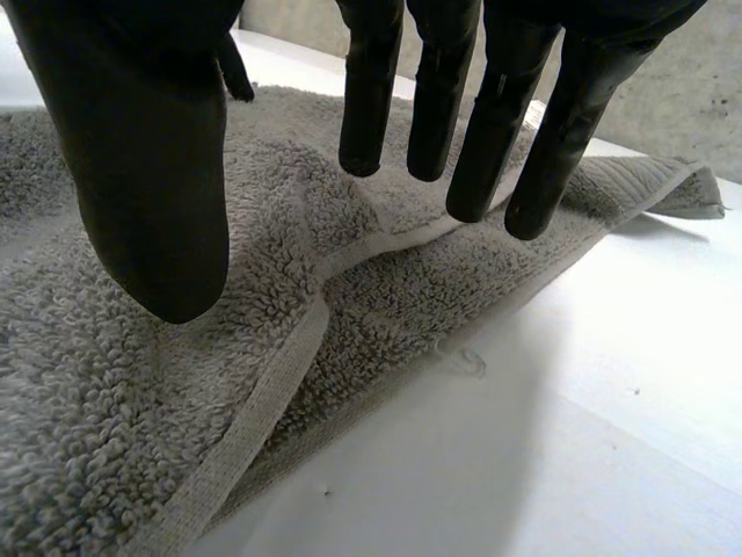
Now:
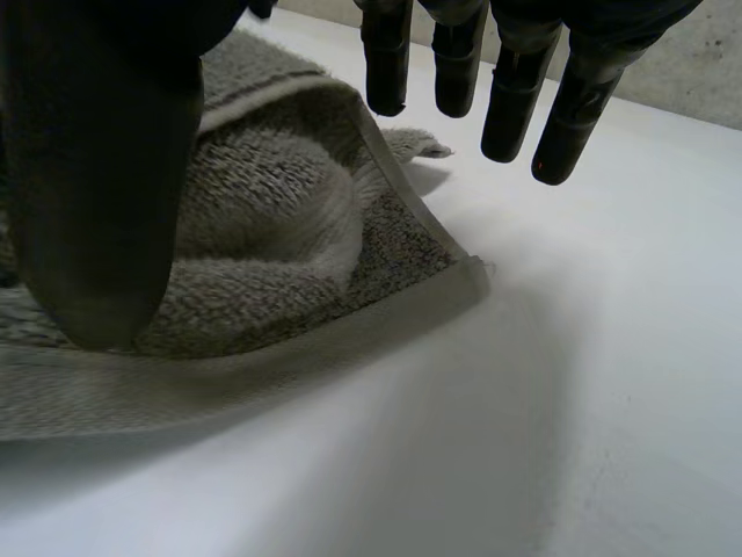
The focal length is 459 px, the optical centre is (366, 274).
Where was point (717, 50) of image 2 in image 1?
[722, 108]
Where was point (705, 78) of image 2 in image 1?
[711, 134]
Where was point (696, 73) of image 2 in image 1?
[702, 129]
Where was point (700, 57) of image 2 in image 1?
[707, 114]
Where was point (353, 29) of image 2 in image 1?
hidden
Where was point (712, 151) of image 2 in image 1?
[726, 204]
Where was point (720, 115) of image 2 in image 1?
[724, 170]
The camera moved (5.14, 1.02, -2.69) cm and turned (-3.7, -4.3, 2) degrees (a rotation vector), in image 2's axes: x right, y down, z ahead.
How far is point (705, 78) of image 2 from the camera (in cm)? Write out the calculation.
Same point in image 1: (711, 134)
Lens distortion: small
With the camera's turn undone = (711, 134) rotated by (3.7, 4.3, -2) degrees = (771, 77)
Parallax in x = 771 - 705 = 66 px
Pixels from centre = 771 - 366 = 405 px
Depth = (focal length * move right - pixels from centre * move ahead) / parallax = (459 * 5.14 - 405 * (-2.69)) / 66 = (2359.26 - (-1089.45)) / 66 = 3448.71 / 66 = 52.3 cm
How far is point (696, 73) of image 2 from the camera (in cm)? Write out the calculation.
Same point in image 1: (702, 129)
Lens distortion: small
With the camera's turn undone = (702, 129) rotated by (3.7, 4.3, -2) degrees = (761, 72)
Parallax in x = 761 - 696 = 65 px
Pixels from centre = 761 - 366 = 395 px
Depth = (focal length * move right - pixels from centre * move ahead) / parallax = (459 * 5.14 - 395 * (-2.69)) / 65 = (2359.26 - (-1062.55)) / 65 = 3421.81 / 65 = 52.6 cm
